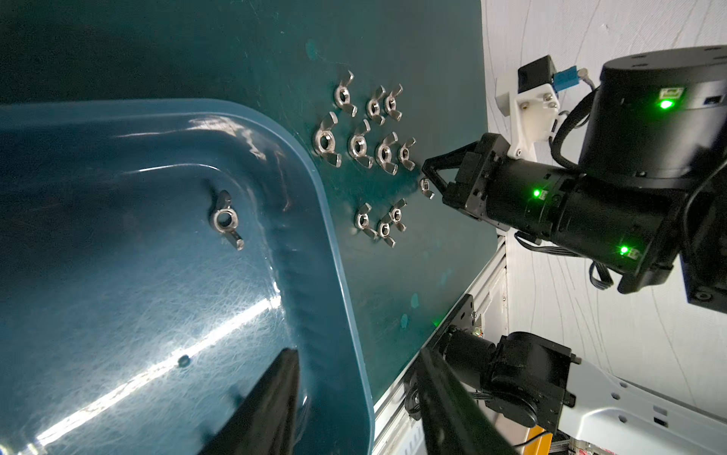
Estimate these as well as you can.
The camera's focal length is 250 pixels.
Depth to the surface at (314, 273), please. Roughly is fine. 6 inches or so.
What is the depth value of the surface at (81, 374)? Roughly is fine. 5 inches.
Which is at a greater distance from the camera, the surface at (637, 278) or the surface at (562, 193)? The more distant is the surface at (562, 193).
